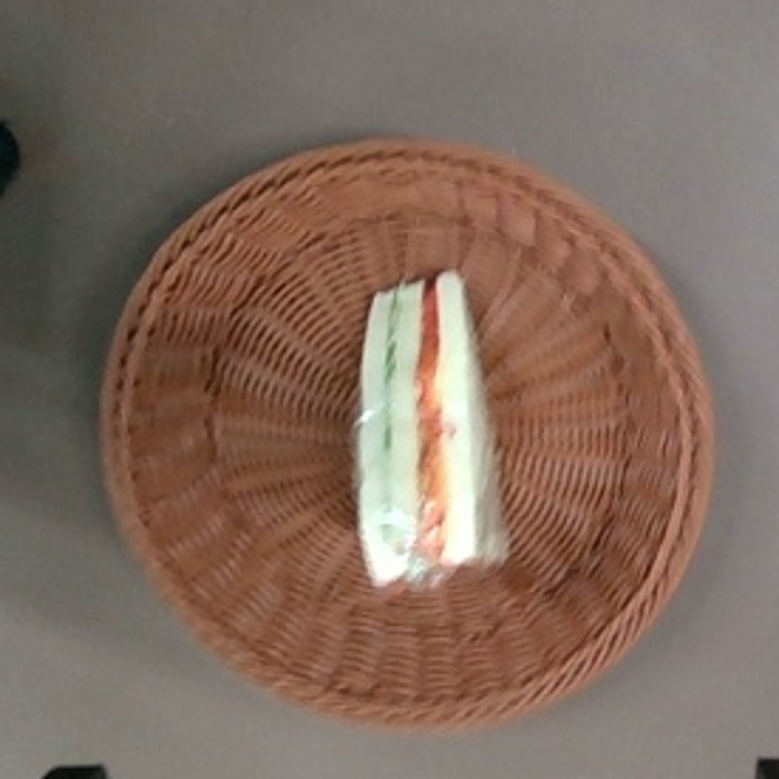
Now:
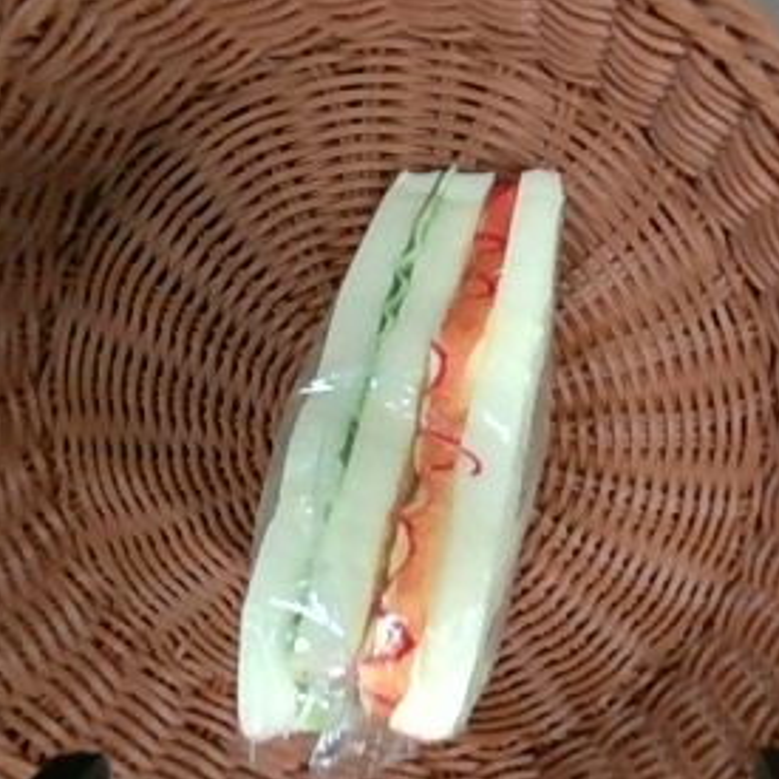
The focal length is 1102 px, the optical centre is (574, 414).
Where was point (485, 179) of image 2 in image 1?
[420, 285]
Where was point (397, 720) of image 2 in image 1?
[444, 557]
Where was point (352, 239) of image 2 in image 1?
[360, 336]
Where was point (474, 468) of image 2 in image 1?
[451, 432]
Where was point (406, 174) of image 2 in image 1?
[378, 295]
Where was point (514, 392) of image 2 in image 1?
[461, 391]
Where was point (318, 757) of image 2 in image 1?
[413, 581]
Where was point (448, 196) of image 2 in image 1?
[403, 300]
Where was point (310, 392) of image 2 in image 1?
[362, 421]
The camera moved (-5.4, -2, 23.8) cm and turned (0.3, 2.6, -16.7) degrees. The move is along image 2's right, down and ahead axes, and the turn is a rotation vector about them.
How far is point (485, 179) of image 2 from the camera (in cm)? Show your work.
Same point in image 1: (420, 285)
Lens distortion: small
Without the rotation = (420, 285) rotated by (-0.3, -2.6, 16.7) degrees = (413, 244)
Parallax in x = 413 - 485 = -72 px
Pixels from centre = 413 - 574 = -161 px
Depth = (focal length × move right - pixels from centre × move ahead) / parallax = (1102 × (-5.4) - (-161) × 23.8) / (-72) = (-5950.8 - (-3831.8)) / (-72) = -2119 / (-72) = 29.4 cm
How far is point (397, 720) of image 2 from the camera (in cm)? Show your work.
Same point in image 1: (444, 557)
Lens distortion: small
Without the rotation = (444, 557) rotated by (-0.3, -2.6, 16.7) degrees = (357, 513)
Parallax in y = 513 - 720 = -207 px
Pixels from centre = 513 - 414 = 99 px
Depth = (focal length × move down - pixels from centre × move ahead) / parallax = (1102 × (-2) - 99 × 23.8) / (-207) = (-2204 - 2356.2) / (-207) = -4560.2 / (-207) = 22.0 cm
